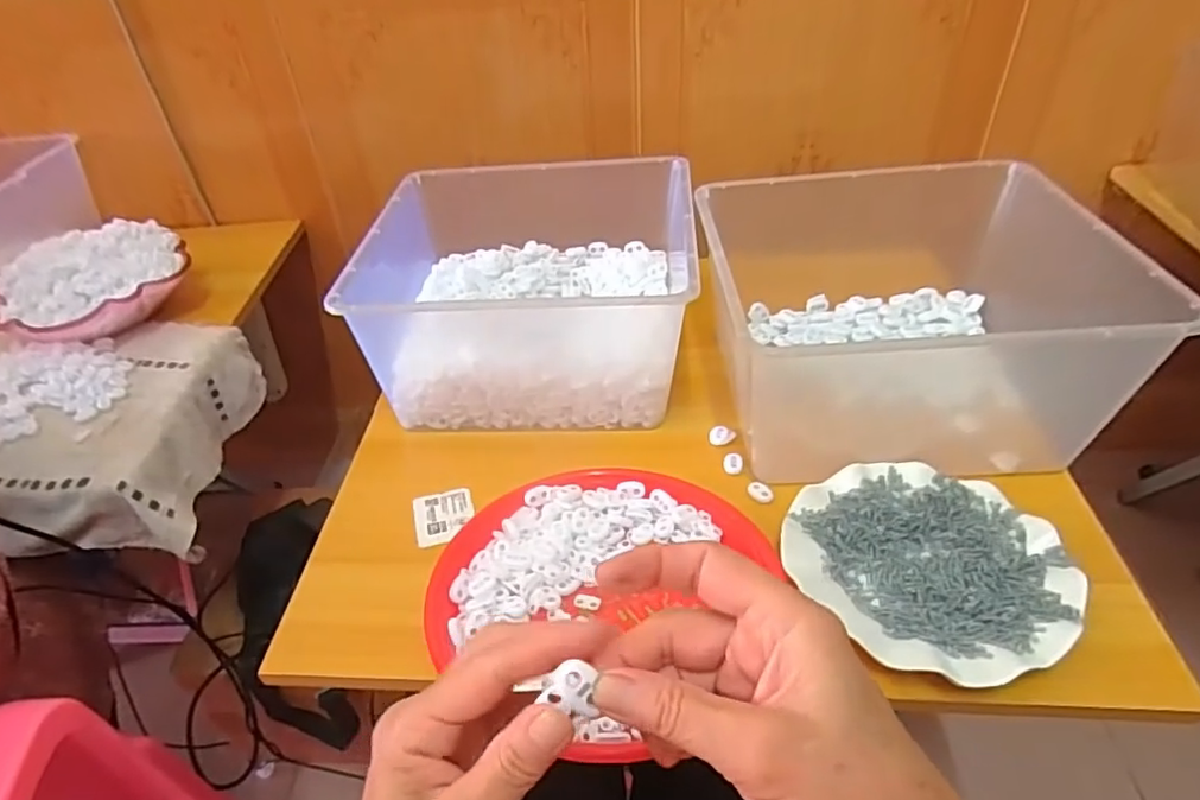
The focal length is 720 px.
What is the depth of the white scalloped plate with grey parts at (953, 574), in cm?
50.5
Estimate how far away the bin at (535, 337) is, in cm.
69.3
